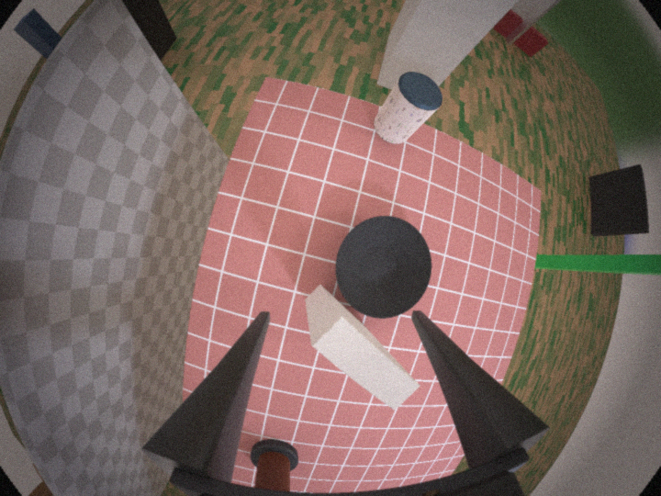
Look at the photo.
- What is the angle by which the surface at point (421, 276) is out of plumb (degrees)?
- 41 deg
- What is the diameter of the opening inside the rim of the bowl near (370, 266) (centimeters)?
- 14.0 cm
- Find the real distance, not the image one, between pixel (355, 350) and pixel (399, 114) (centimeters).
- 29.5 cm
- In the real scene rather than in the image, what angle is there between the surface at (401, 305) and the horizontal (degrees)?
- 50 deg
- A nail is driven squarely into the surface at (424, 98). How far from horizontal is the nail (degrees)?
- 90 deg
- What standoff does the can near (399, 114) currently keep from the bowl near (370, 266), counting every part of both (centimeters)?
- 13.2 cm
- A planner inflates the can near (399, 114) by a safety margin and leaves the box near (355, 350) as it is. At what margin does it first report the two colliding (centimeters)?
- 25.3 cm
